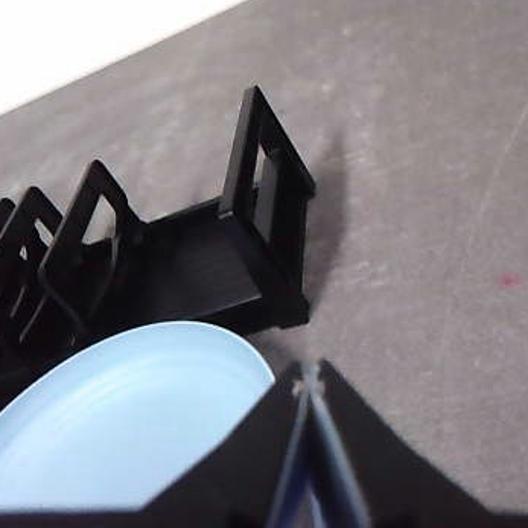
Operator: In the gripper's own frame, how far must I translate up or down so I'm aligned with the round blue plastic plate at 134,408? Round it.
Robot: down by 14 cm
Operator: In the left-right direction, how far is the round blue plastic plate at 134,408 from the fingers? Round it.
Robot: left by 9 cm
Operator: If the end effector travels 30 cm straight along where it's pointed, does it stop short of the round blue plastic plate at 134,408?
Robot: nope
